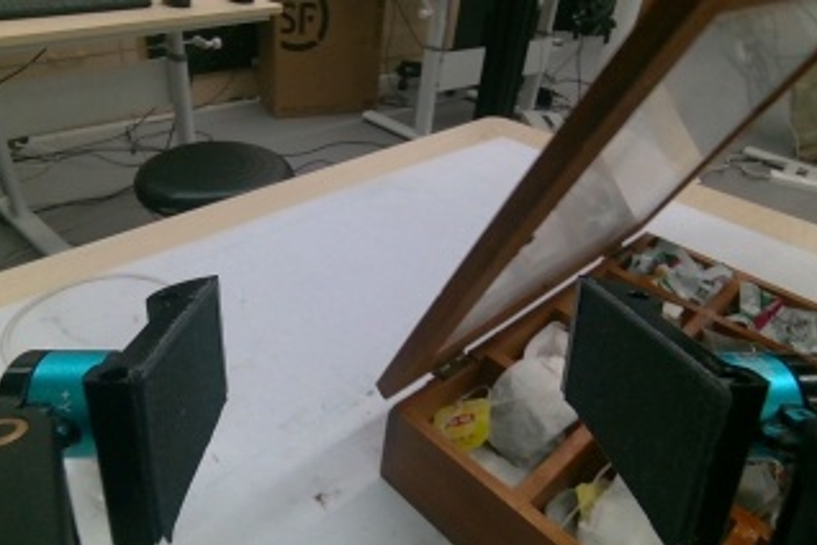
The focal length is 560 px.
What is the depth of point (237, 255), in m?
0.43
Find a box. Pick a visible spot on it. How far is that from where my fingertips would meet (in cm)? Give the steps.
Where the fingertips would meet: at (396, 318), depth ≈ 11.2 cm
Box: at (317, 73), depth ≈ 254.8 cm
Forward = object depth - fingertip depth = 254.8 - 11.2 = 243.6 cm
Right of the fingertips ≈ -14.7 cm
Down from the fingertips ≈ -107.8 cm
Total distance = sqrt(forward^2 + right^2 + down^2) = sqrt(243.6^2 + (-14.7)^2 + (-107.8)^2) = 266.8 cm
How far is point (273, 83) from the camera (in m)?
2.51
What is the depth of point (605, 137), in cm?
14.4
